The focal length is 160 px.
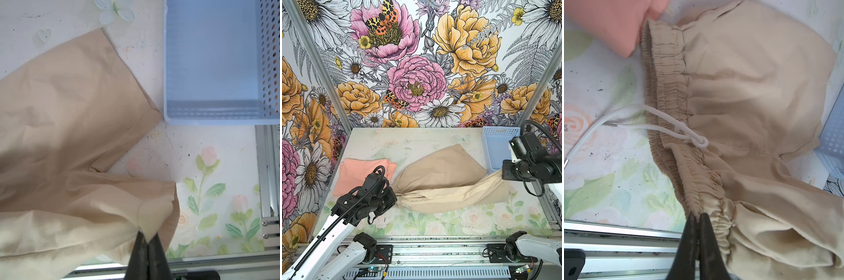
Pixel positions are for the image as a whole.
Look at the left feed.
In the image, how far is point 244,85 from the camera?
0.386 meters

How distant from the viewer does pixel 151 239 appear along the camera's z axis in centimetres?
7.9

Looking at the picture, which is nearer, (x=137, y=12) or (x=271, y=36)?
(x=271, y=36)

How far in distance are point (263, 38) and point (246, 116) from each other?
17.7cm

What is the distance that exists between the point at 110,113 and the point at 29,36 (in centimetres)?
27.3

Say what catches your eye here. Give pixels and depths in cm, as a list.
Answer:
- light blue perforated basket (277, 61): 33.1 cm
- shorts (36, 116): 39.9 cm

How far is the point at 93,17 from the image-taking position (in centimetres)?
41.5

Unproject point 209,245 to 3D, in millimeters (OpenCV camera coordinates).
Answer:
(175, 248, 372)

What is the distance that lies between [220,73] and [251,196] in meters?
0.295

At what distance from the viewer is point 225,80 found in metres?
0.389

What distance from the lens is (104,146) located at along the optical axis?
1.271 feet

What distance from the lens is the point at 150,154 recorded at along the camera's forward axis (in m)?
0.382

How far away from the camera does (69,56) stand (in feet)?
1.341

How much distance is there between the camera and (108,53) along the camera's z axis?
0.406 meters

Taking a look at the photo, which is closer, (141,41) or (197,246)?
(197,246)

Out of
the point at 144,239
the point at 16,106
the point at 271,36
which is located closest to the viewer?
the point at 144,239

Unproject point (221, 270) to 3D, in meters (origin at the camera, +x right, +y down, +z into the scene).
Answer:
(0.199, 0.297, 0.356)

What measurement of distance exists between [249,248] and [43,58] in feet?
2.199
